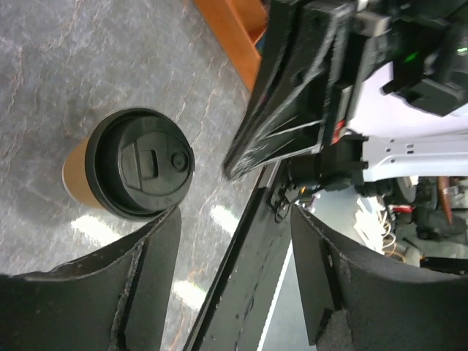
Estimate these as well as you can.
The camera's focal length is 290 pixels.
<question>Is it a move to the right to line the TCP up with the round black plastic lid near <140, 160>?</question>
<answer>No</answer>
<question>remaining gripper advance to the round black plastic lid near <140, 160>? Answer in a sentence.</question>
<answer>Projected onto the approach axis, the distance from the fingertips to the round black plastic lid near <140, 160> comes to 5.9 centimeters.</answer>
